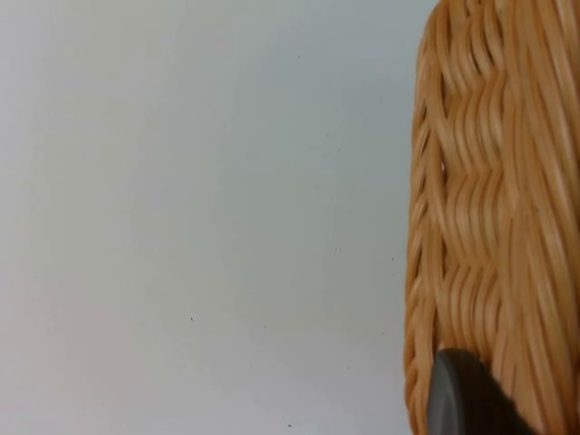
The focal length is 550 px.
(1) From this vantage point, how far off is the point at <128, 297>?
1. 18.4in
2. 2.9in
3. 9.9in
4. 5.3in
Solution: 3
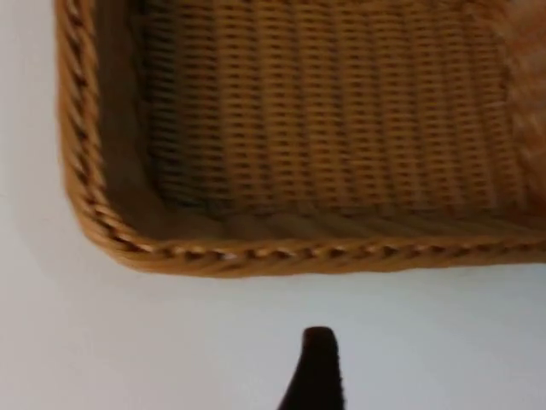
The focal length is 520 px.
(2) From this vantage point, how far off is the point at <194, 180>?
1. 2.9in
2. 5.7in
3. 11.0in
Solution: 3
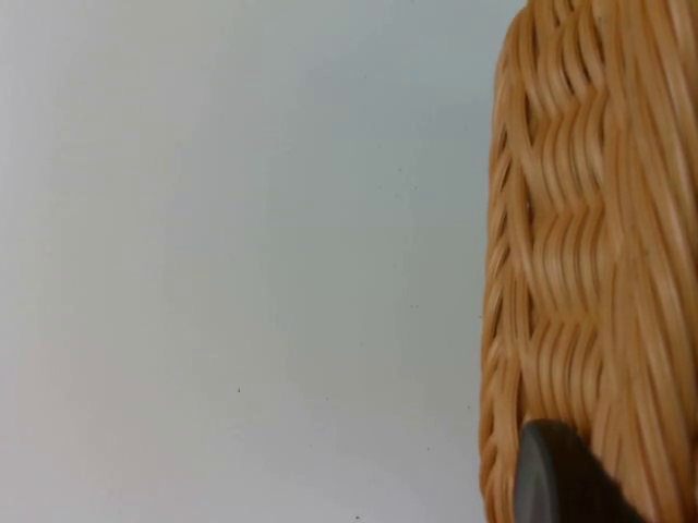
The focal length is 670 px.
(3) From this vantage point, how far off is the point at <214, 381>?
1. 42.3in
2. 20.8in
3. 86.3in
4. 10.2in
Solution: 4
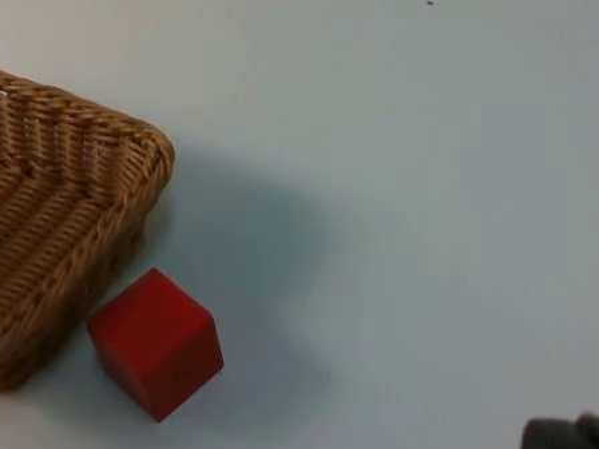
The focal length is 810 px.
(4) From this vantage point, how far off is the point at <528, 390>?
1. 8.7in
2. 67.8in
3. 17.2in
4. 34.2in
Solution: 3
